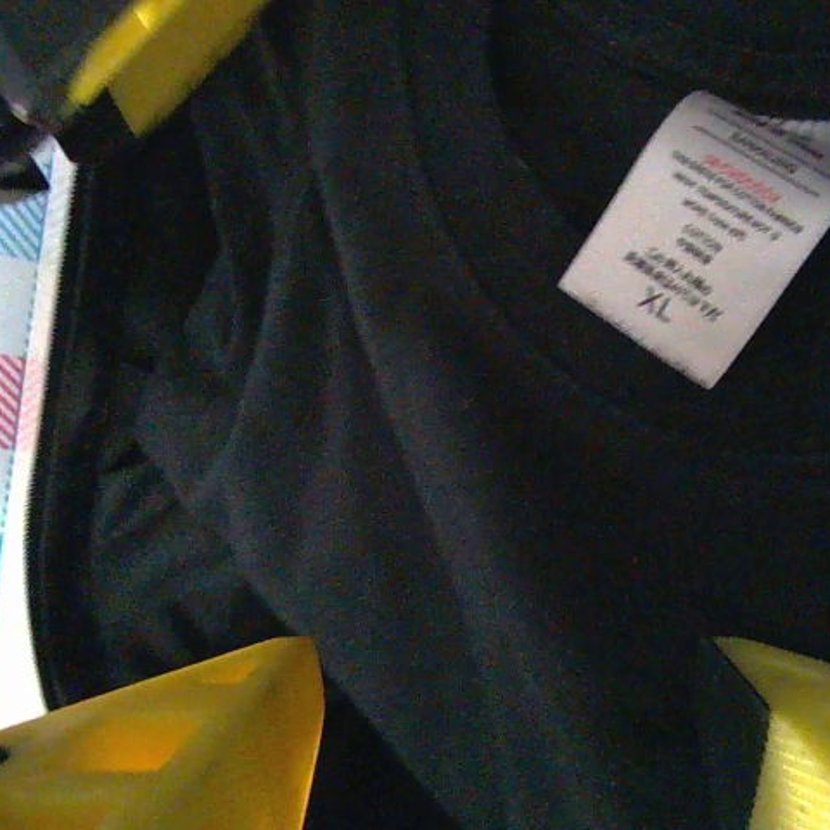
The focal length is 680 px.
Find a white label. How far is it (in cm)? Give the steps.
Location: (773, 180)
Edge pixels: (633, 337), (787, 121)
Apparent size = √((787 - 633)² + (337 - 121)²) = 265 px
Physical size ≈ 4.0 cm
Depth = focal length · physical size / apparent size = 680 · 4.0 / 265 = 10.3 cm
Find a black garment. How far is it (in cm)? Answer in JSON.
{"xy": [504, 517], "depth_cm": 12.0}
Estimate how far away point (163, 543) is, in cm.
22.0
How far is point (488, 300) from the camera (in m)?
0.126
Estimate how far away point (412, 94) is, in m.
0.134
